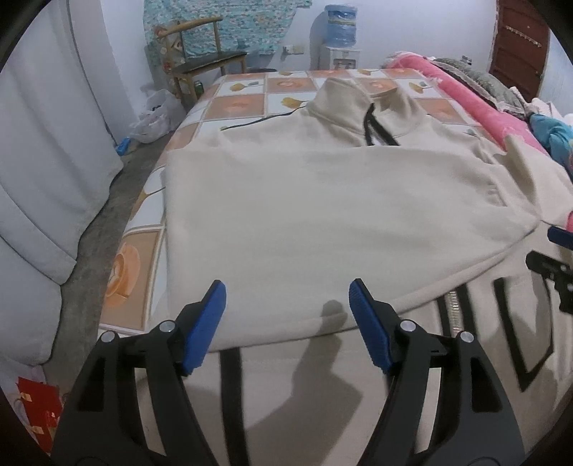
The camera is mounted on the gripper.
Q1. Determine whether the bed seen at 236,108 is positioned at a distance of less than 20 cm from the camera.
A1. No

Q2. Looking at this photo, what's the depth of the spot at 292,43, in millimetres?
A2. About 1358 mm

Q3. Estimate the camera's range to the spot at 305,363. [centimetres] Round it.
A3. About 12 cm

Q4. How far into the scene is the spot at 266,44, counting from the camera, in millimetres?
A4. About 1311 mm

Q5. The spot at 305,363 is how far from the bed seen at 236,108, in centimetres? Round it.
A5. About 36 cm

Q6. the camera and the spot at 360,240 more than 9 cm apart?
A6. Yes

